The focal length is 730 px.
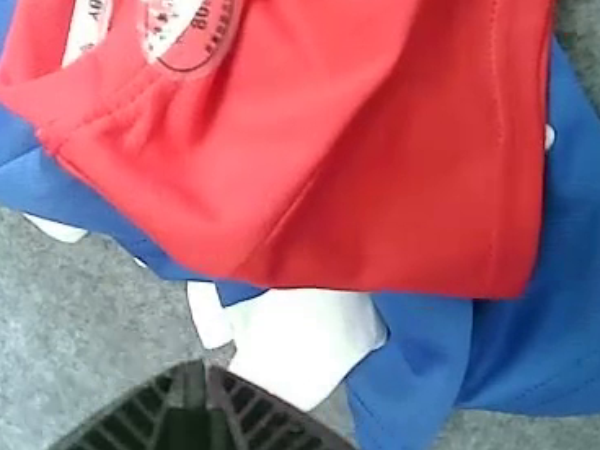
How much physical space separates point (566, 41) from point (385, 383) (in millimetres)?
137

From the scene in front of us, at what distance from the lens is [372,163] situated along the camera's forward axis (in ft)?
0.64

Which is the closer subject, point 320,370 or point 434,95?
point 434,95

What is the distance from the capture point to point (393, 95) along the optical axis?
19.7 centimetres

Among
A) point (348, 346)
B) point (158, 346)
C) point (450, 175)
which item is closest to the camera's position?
point (450, 175)

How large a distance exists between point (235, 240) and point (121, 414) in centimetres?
6.1

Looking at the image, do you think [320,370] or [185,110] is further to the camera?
[320,370]

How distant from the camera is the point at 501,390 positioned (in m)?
0.24

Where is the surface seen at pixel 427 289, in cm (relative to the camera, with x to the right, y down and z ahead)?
(3.6, 1.8, 21.2)

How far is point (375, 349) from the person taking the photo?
0.25m

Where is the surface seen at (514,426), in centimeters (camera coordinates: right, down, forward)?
(7.7, 7.2, 26.8)

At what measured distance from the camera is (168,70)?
0.18m

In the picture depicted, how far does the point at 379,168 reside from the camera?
0.20 m

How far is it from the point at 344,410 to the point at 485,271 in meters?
0.09

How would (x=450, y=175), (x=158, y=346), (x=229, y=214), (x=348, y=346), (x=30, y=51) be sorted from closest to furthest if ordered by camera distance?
(x=229, y=214) → (x=30, y=51) → (x=450, y=175) → (x=348, y=346) → (x=158, y=346)

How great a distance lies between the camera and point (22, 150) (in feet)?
0.69

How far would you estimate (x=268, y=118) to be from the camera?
0.18 meters

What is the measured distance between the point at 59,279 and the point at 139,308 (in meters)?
0.04

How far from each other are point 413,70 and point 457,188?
35mm

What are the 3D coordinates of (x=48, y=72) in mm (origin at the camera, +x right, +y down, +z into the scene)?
(-64, -39, 186)

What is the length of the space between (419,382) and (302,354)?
0.04m

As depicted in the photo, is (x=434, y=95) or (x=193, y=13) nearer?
(x=193, y=13)

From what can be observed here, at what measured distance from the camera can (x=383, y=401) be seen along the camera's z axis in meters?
0.24
